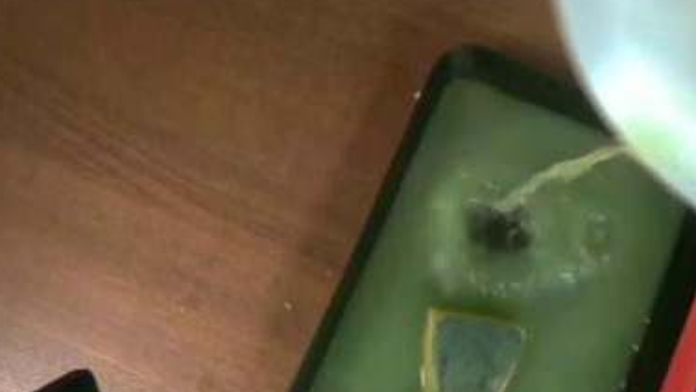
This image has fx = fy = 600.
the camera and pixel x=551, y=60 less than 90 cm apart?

yep

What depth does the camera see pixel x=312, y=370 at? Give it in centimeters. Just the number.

36.0

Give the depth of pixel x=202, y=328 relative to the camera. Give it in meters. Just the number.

0.381

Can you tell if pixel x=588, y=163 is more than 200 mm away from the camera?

yep

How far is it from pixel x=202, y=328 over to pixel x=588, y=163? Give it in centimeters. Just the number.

26.3

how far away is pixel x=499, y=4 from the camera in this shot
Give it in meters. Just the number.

0.398

